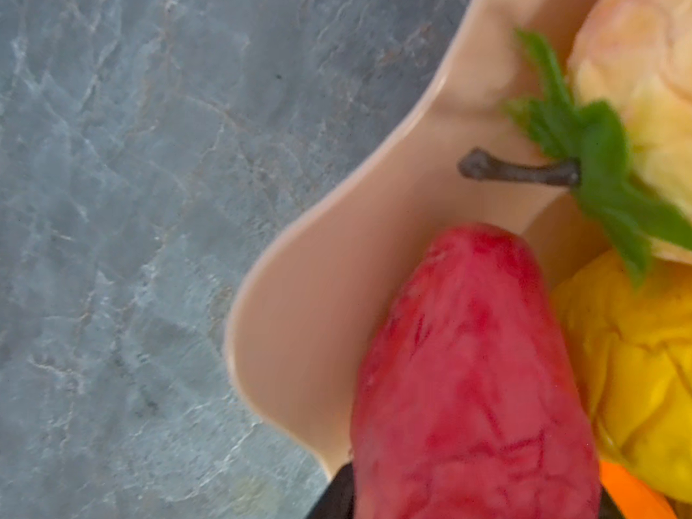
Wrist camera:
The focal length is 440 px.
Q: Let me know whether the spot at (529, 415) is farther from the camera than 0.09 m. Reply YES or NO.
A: NO
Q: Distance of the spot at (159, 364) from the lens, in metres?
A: ~0.189 m
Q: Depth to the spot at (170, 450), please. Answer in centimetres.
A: ~20.1 cm
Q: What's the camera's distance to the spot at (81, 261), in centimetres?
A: ~18.4 cm
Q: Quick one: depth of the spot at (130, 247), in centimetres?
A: ~17.7 cm
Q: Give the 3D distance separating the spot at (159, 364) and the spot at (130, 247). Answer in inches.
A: ~1.7 in
